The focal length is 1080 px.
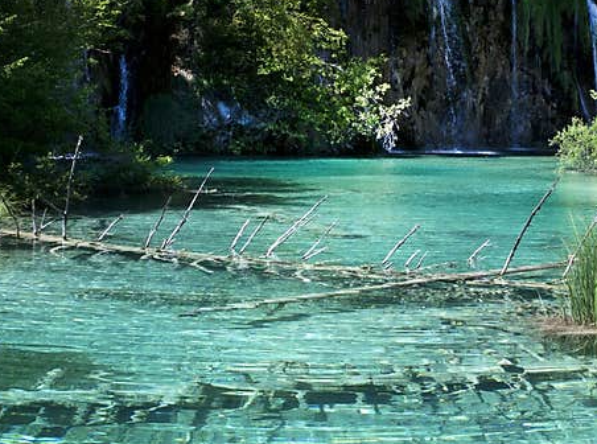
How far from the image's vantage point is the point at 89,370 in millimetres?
6452

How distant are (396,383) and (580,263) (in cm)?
214

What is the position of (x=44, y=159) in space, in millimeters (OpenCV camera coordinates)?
(-3692, -919, 15846)

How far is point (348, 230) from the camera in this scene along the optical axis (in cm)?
1363

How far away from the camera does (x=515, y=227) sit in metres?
14.2

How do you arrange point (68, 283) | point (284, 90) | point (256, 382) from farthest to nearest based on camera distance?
point (284, 90) → point (68, 283) → point (256, 382)

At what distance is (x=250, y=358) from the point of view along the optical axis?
6730 mm

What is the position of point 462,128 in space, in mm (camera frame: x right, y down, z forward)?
(5705, -3227, 37047)

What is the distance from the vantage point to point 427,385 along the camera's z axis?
20.1 feet

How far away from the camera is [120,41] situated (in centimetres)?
3003

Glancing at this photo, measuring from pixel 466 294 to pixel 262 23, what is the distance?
2259 centimetres

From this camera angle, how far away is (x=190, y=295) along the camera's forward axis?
8.93 m

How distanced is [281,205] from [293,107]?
15617 mm

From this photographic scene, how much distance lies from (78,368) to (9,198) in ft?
28.2

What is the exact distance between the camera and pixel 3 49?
15.6 m

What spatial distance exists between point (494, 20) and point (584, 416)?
33.7 m

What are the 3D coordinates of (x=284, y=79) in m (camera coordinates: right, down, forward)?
(-0.41, -4.22, 31.90)

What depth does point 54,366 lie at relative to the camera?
258 inches

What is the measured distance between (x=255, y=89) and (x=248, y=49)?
1.22 metres

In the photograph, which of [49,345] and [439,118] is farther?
[439,118]

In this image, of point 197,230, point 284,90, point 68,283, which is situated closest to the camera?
point 68,283

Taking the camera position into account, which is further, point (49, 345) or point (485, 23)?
point (485, 23)
